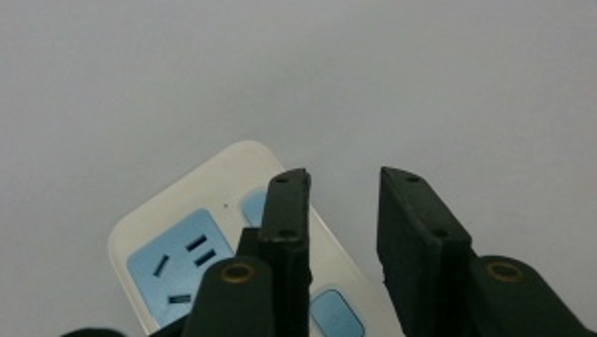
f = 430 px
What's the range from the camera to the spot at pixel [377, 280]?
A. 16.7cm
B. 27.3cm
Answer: A.
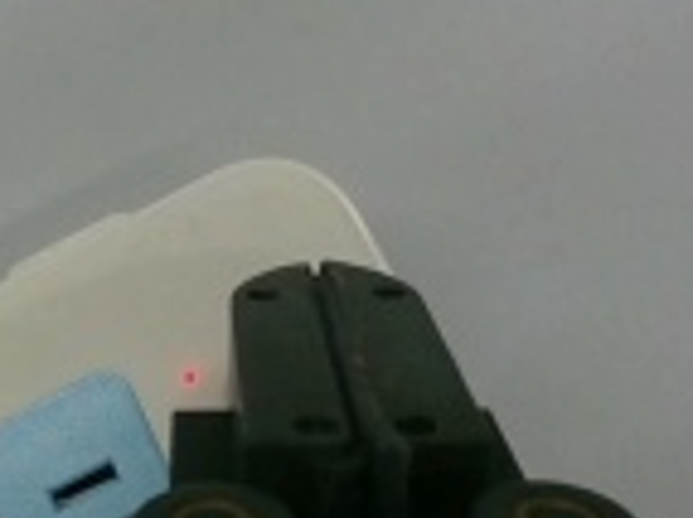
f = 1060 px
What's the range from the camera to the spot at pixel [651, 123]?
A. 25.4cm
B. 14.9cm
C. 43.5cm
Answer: B.
